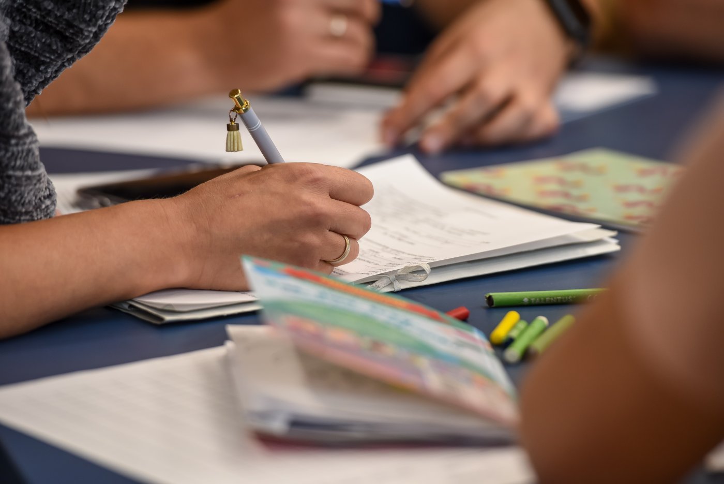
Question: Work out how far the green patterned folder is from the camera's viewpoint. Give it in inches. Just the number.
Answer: 42.1

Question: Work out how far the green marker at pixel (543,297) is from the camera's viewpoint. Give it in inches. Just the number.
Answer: 30.9

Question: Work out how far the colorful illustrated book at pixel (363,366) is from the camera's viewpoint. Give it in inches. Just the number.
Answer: 23.9

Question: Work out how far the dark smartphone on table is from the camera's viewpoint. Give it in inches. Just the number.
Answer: 37.2

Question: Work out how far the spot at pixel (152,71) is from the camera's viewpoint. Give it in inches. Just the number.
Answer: 53.7

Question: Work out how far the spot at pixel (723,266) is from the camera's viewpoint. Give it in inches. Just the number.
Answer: 21.0

